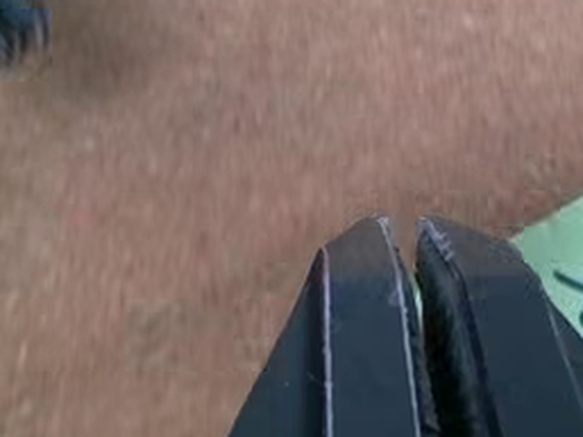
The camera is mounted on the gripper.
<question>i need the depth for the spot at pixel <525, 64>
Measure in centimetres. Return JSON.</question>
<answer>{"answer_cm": 23.0}</answer>
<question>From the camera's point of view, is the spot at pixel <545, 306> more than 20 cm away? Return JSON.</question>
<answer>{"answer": false}</answer>
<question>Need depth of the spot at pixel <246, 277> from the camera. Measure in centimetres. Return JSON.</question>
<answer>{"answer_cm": 19.9}</answer>
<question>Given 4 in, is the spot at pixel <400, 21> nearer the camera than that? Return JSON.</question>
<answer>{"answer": false}</answer>
